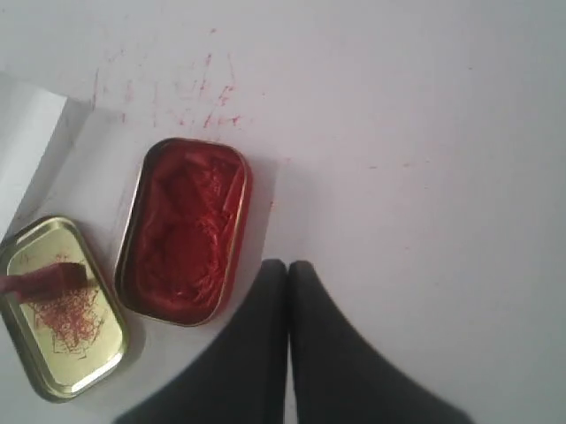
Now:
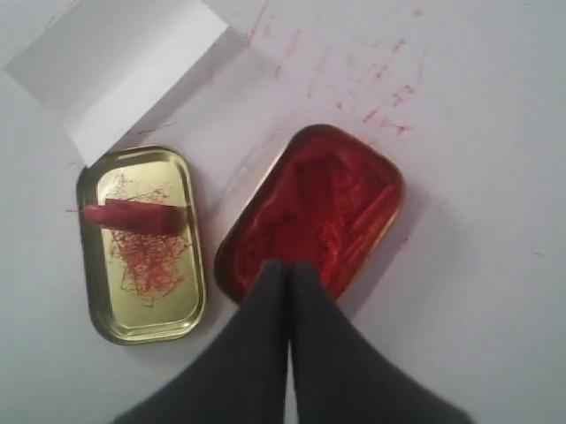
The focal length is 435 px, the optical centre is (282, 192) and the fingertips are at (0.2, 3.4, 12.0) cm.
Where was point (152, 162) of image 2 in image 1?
[46, 233]
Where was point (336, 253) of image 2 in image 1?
[216, 237]
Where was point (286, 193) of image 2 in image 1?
[160, 208]
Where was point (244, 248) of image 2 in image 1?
[143, 269]
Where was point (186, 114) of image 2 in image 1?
[61, 181]
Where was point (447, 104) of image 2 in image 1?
[261, 87]
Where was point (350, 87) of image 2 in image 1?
[184, 106]
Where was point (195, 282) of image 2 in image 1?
[113, 318]
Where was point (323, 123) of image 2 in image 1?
[165, 138]
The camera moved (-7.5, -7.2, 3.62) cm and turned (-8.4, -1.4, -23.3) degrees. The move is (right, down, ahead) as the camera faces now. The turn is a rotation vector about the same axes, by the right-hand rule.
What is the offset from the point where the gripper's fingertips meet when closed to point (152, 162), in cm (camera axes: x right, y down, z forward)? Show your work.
Same point in image 1: (46, 233)
Lens distortion: small
Without the rotation = (46, 233) rotated by (8.4, 1.4, 23.3) degrees = (72, 76)
Disparity in y = 76 - 162 = -86 px
Pixels from centre = 76 - 192 = -116 px
Depth = (focal length · move down - pixels from centre · move ahead) / disparity = (435 · (-7.2) - (-116) · 3.62) / (-86) = (-3132 - (-419.92)) / (-86) = -2712.08 / (-86) = 31.5 cm
Right of the camera = (x - centre x) · depth / focal length = (152 - 282) · 31.5 / 435 = -9.4 cm
Down from the camera = (y - centre y) · depth / focal length = (162 - 192) · 31.5 / 435 = -2.2 cm
From the fingertips = (right, down, depth) - fingertips = (-9.4, -2.2, 31.5) - (0.2, 3.4, 12.0) = (-9.6, -5.6, 19.5) cm
Would the fingertips close on that exact spot? no
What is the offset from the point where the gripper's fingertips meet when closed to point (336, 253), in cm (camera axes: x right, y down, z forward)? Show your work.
Same point in image 1: (216, 237)
Lens distortion: small
Without the rotation = (216, 237) rotated by (8.4, 1.4, 23.3) degrees = (227, 147)
Disparity in x = 227 - 336 = -109 px
Pixels from centre = 227 - 282 = -55 px
Depth = (focal length · move right - pixels from centre · move ahead) / disparity = (435 · (-7.5) - (-55) · 3.62) / (-109) = (-3262.5 - (-199.1)) / (-109) = -3063.4 / (-109) = 28.1 cm
Right of the camera = (x - centre x) · depth / focal length = (336 - 282) · 28.1 / 435 = 3.5 cm
Down from the camera = (y - centre y) · depth / focal length = (253 - 192) · 28.1 / 435 = 3.9 cm
From the fingertips = (right, down, depth) - fingertips = (3.5, 3.9, 28.1) - (0.2, 3.4, 12.0) = (3.3, 0.5, 16.1) cm
Would the fingertips close on that exact spot? no
